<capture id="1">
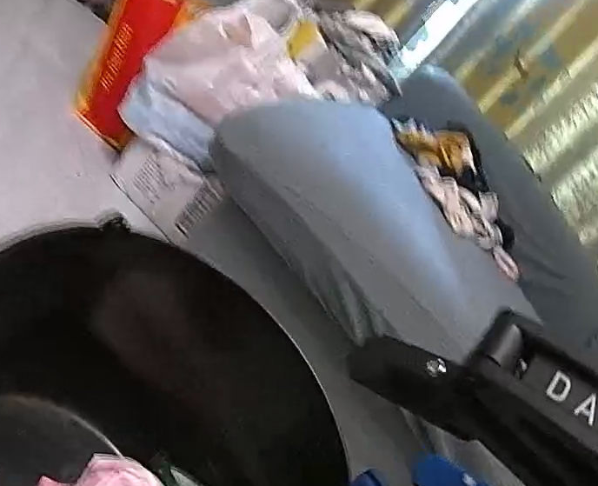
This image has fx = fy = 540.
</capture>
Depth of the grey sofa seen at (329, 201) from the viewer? The camera is 62.1 cm from the grey sofa seen at (329, 201).
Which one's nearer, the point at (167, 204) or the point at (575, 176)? It's the point at (167, 204).
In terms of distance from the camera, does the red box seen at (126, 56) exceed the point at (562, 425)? yes
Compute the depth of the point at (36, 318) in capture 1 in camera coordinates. Approximately 24.6 cm.
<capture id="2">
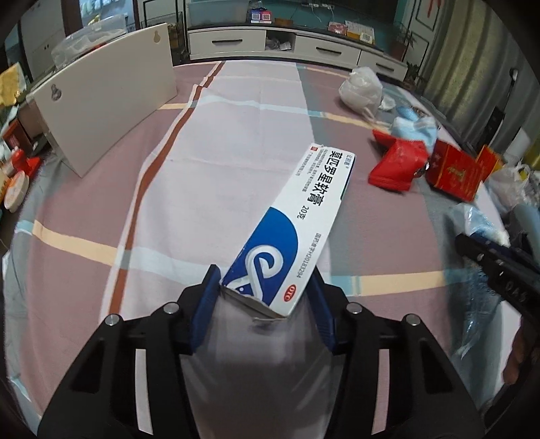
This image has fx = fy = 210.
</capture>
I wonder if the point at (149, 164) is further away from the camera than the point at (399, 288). yes
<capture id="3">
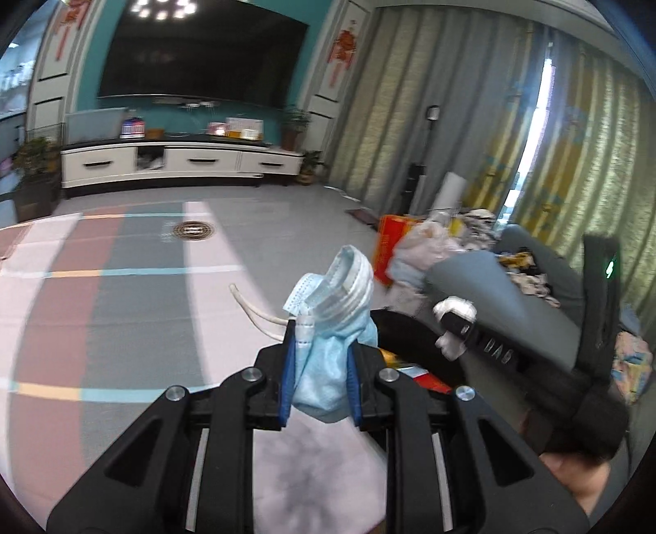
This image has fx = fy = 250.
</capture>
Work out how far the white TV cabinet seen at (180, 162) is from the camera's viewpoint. The depth is 154.5 cm.
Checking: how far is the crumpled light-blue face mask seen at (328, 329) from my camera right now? Its depth is about 10.9 cm.
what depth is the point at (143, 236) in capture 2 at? It's roughly 13.2 cm from the lens.
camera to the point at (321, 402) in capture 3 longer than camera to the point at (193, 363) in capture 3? no
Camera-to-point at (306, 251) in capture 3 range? Close to 139.5 cm.
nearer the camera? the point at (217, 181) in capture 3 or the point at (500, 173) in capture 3 Closer: the point at (500, 173) in capture 3
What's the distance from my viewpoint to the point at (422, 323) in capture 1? Depth: 60.8 cm.
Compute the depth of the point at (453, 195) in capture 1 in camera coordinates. It's 97.6 cm away.
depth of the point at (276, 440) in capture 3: Looks like 19.4 cm.
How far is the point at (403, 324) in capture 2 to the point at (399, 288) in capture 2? Around 7.8 cm, point to point.
